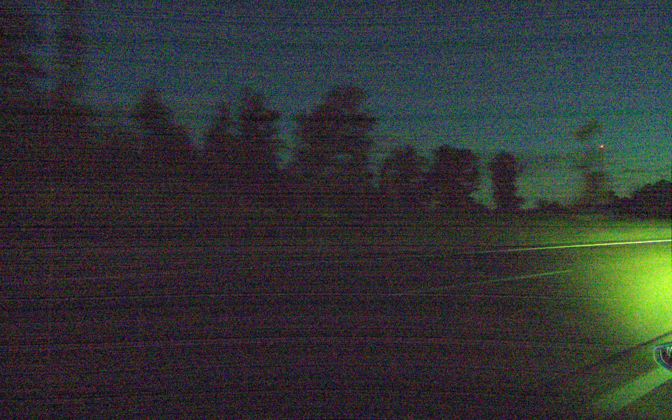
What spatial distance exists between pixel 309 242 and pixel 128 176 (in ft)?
116

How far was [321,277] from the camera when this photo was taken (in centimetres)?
743

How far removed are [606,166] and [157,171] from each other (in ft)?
132

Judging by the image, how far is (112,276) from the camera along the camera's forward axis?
696cm

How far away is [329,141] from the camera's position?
2283 inches

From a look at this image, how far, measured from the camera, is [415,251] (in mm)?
12208

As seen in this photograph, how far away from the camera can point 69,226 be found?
7.87 m

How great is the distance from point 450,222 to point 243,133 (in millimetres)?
51380

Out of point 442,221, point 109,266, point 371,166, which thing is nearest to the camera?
point 109,266

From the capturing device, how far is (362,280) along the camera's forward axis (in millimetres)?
7141

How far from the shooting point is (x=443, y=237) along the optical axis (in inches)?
539

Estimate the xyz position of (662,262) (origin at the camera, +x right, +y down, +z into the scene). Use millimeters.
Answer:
(10326, 1533, 11004)

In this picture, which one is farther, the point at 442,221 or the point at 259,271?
the point at 442,221

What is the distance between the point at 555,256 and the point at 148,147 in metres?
53.8

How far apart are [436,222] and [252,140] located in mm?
51162

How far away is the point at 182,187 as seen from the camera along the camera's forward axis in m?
29.7

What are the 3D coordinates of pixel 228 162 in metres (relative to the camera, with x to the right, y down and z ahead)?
(-15.55, -6.78, 48.47)

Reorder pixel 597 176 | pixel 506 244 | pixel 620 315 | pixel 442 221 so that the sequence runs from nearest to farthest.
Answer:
pixel 620 315, pixel 442 221, pixel 506 244, pixel 597 176

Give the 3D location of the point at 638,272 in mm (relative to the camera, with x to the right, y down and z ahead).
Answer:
(7885, 1506, 9054)

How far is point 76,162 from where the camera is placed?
32472 millimetres

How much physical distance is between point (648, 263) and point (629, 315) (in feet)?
25.3

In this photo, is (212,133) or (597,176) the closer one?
(597,176)
